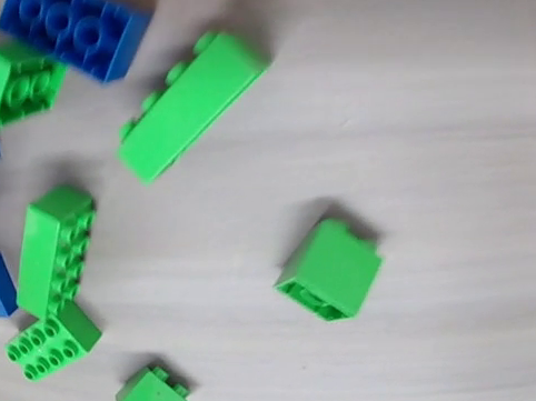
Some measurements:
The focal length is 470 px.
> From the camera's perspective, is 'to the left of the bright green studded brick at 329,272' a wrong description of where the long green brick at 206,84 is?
No.
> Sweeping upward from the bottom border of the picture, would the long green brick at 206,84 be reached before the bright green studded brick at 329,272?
No.
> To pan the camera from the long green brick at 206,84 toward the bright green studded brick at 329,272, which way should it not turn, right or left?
Left.
